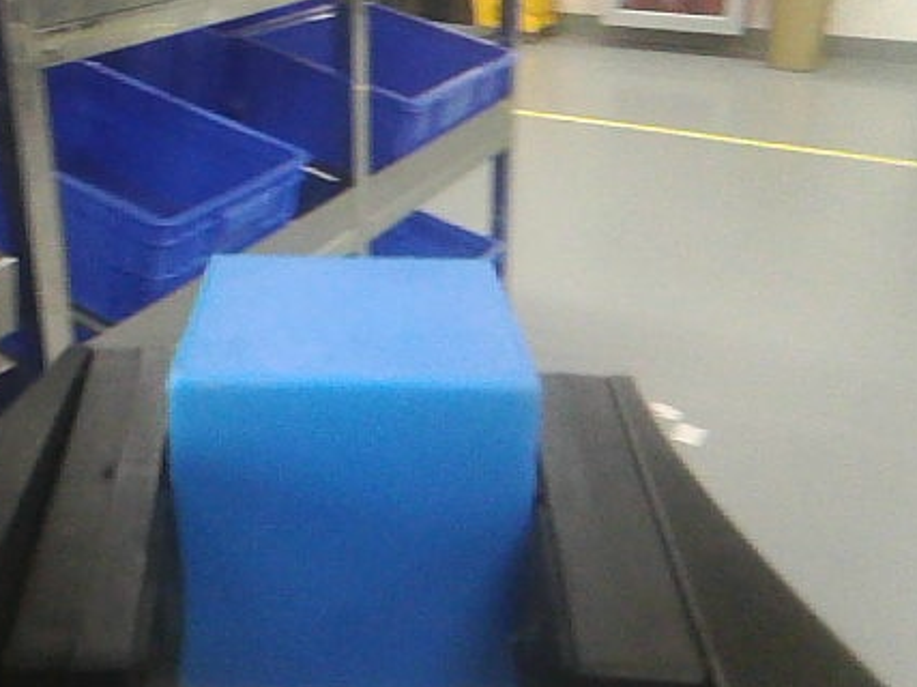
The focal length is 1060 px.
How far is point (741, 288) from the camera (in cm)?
292.7
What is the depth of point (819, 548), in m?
1.906
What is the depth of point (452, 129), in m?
2.052
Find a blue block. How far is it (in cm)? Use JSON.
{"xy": [351, 475], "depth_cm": 9.6}
